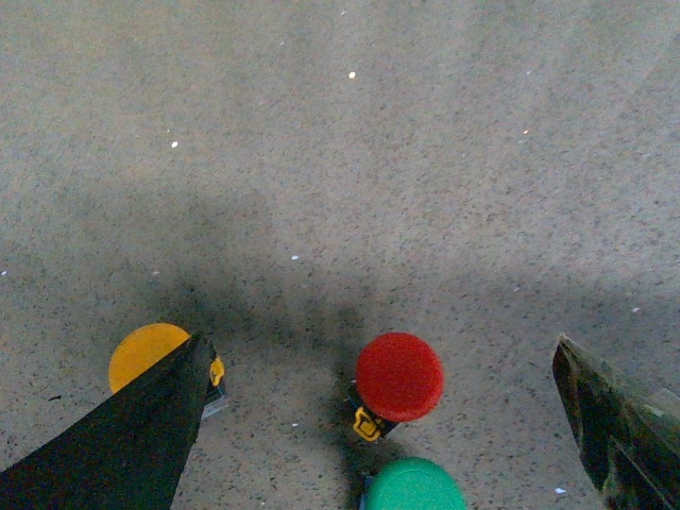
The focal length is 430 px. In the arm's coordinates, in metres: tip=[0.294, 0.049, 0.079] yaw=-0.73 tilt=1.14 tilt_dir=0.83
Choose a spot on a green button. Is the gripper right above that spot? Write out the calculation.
Green button: at (414, 488)
Where the gripper would land: (339, 463)
Offset right in the image ≈ 0.023 m
Offset up in the image ≈ -0.021 m
Image right, in the arm's axes = (cos(yaw), sin(yaw)) = (cos(-0.73), sin(-0.73)) = (0.745, -0.667)
Image up, in the arm's axes = (-sin(yaw), cos(yaw)) = (0.667, 0.745)
Move = offset right × image right + offset up × image up = 0.023 × (0.745, -0.667) + (-0.021) × (0.667, 0.745) = (0.003, -0.031) m
Goal = tip + move = (0.294, 0.049) + (0.003, -0.031) = (0.297, 0.018) m
Length of the move = √(0.003² + (-0.031)²) = 0.031 m
Lined up (within 0.02 m)? 0.031 ≥ 0.02, so no
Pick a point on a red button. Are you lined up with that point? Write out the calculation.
Red button: at (398, 376)
Where the gripper would land: (339, 463)
Offset right in the image ≈ 0.019 m
Offset up in the image ≈ 0.019 m
Image right, in the arm's axes = (cos(yaw), sin(yaw)) = (cos(-0.73), sin(-0.73)) = (0.745, -0.667)
Image up, in the arm's axes = (-sin(yaw), cos(yaw)) = (0.667, 0.745)
Move = offset right × image right + offset up × image up = 0.019 × (0.745, -0.667) + 0.019 × (0.667, 0.745) = (0.027, 0.001) m
Goal = tip + move = (0.294, 0.049) + (0.027, 0.001) = (0.321, 0.050) m
Length of the move = √(0.027² + 0.001²) = 0.027 m
Lined up (within 0.02 m)? 0.027 ≥ 0.02, so no
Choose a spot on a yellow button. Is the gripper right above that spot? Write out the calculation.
Yellow button: at (143, 354)
Where the gripper would land: (339, 463)
Offset right in the image ≈ -0.089 m
Offset up in the image ≈ 0.029 m
Image right, in the arm's axes = (cos(yaw), sin(yaw)) = (cos(-0.73), sin(-0.73)) = (0.745, -0.667)
Image up, in the arm's axes = (-sin(yaw), cos(yaw)) = (0.667, 0.745)
Move = offset right × image right + offset up × image up = -0.089 × (0.745, -0.667) + 0.029 × (0.667, 0.745) = (-0.047, 0.081) m
Goal = tip + move = (0.294, 0.049) + (-0.047, 0.081) = (0.247, 0.130) m
Length of the move = √((-0.047)² + 0.081²) = 0.094 m
Lined up (within 0.02 m)? 0.094 ≥ 0.02, so no
